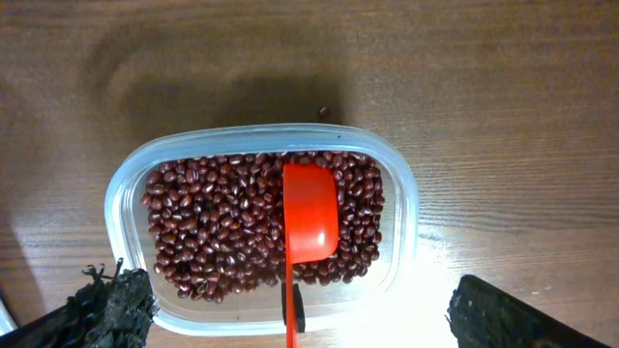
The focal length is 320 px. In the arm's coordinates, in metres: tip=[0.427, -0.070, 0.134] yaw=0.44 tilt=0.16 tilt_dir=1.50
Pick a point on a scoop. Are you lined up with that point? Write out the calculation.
Scoop: at (310, 203)
Where the gripper would land: (296, 195)
Offset right in the picture ≈ 0.008 m
Offset up in the picture ≈ -0.005 m
Picture right, in the arm's axes = (cos(yaw), sin(yaw)) = (cos(0.44), sin(0.44)) = (0.905, 0.426)
Picture up, in the arm's axes = (-sin(yaw), cos(yaw)) = (-0.426, 0.905)
Move = offset right × picture right + offset up × picture up = 0.008 × (0.905, 0.426) + (-0.005) × (-0.426, 0.905) = (0.009, -0.001) m
Target = tip + move = (0.427, -0.070) + (0.009, -0.001) = (0.436, -0.071) m
Length of the move = √(0.009² + (-0.001)²) = 0.009 m
Lined up (within 0.02 m)? 0.009 < 0.02, so yes
